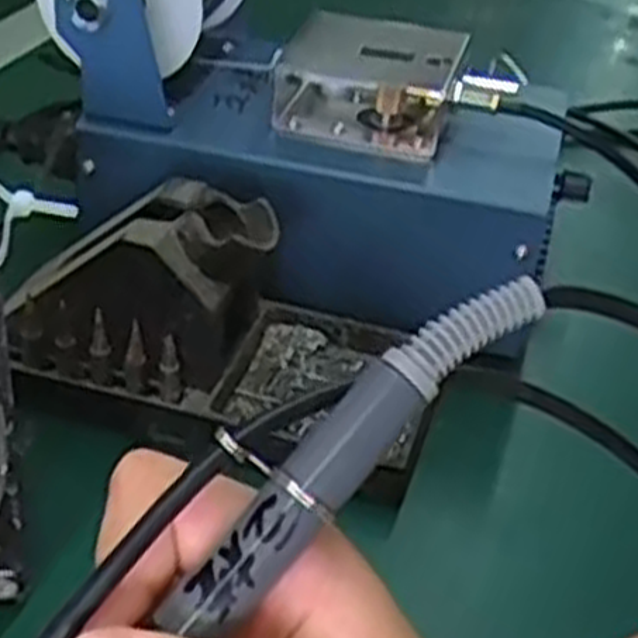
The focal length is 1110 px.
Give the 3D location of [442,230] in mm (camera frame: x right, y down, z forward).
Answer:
(45, -32, 404)

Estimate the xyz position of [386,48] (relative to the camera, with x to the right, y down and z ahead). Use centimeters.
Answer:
(2.6, -10.6, 43.4)

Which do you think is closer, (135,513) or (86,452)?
(135,513)

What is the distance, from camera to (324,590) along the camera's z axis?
21.4cm

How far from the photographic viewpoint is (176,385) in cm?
36.9

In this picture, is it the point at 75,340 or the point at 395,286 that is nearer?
the point at 75,340

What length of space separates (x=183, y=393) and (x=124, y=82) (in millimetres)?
120

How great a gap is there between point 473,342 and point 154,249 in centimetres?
16.5

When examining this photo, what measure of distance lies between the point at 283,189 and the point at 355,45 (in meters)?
0.07

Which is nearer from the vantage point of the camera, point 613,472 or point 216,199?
point 216,199

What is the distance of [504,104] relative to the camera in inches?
16.77

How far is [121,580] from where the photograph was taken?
204 mm

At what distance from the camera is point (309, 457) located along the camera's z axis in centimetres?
22.9

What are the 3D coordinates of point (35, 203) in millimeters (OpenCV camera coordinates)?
(-71, -29, 278)

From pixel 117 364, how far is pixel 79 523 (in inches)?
2.33

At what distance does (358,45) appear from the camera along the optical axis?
0.43m

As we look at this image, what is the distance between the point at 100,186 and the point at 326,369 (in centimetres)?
11.5

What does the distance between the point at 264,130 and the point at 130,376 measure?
114 mm

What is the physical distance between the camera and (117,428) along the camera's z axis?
1.244ft

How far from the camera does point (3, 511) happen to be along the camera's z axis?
11.73 inches

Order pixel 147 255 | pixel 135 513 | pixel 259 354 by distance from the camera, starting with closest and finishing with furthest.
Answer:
1. pixel 135 513
2. pixel 147 255
3. pixel 259 354

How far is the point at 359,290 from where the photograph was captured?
43.9 centimetres

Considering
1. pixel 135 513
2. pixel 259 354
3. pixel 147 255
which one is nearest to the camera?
pixel 135 513
